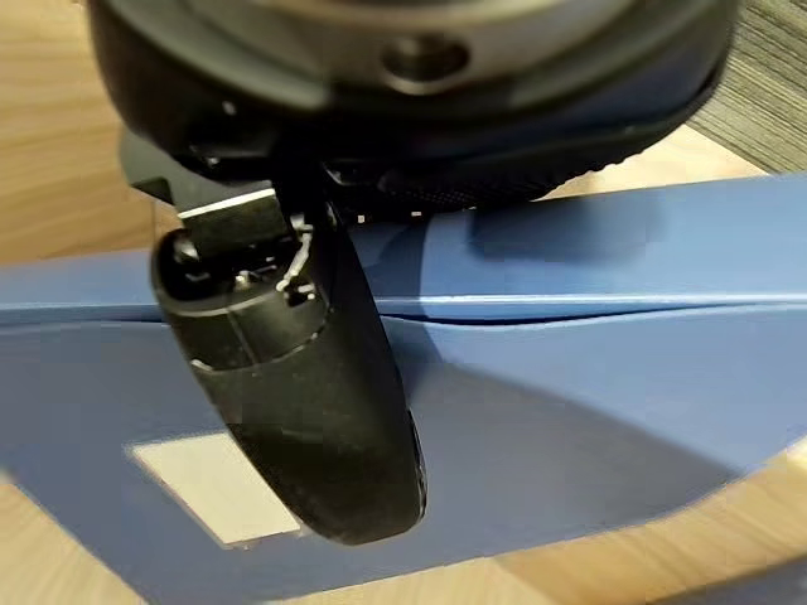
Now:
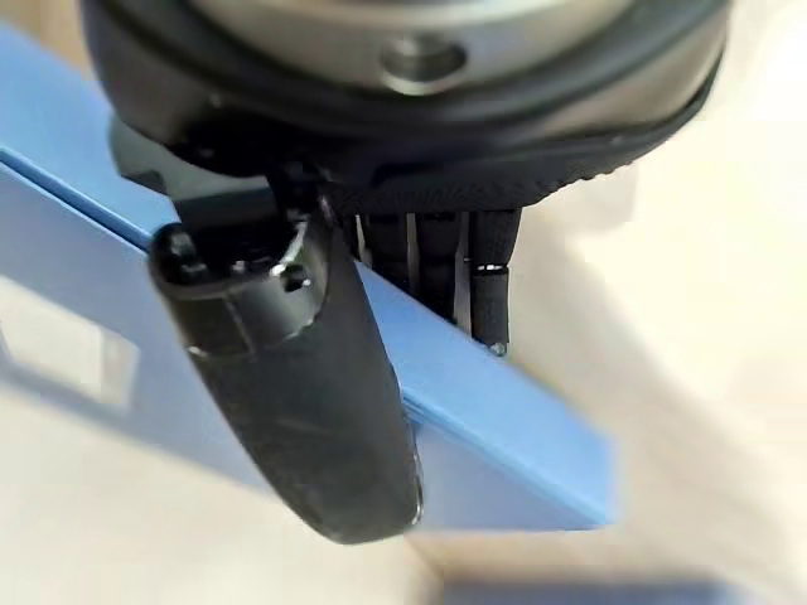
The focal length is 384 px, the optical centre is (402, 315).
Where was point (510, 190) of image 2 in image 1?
on the gripper
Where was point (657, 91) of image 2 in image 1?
on the gripper
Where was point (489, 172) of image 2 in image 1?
on the gripper
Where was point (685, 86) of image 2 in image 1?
on the gripper
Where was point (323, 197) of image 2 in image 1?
on the gripper
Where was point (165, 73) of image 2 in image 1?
on the gripper
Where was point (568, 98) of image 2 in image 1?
on the gripper
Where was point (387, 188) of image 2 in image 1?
on the gripper
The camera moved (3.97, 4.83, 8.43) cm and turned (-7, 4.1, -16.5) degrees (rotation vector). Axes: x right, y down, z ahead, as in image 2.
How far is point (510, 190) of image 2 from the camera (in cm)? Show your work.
Same point in image 1: it moves with the camera, so can't triangulate
Estimated depth ~ 7.2 cm
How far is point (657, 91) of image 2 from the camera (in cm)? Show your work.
Same point in image 1: it moves with the camera, so can't triangulate
Estimated depth ~ 5.2 cm
